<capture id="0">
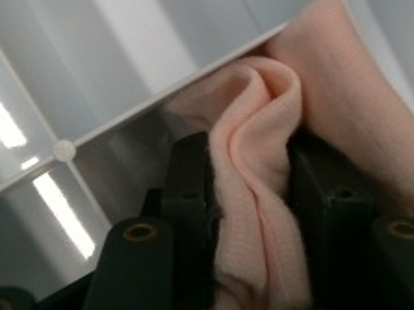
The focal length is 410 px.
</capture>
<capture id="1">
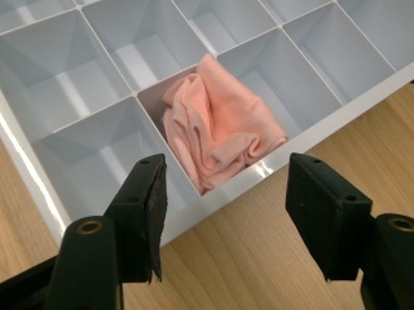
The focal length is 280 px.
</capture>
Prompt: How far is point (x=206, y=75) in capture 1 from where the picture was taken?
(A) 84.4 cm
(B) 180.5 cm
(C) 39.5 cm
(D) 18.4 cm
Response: (D)

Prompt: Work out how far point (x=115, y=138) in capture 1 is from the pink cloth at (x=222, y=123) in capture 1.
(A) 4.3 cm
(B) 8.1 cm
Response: (B)

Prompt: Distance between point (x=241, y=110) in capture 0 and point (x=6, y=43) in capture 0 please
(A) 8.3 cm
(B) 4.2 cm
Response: (A)

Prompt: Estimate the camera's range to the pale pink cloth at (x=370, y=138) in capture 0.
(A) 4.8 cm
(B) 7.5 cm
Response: (B)

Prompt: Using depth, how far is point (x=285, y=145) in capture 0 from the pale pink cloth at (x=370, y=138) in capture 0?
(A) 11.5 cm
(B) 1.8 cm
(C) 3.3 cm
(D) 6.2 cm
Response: (B)

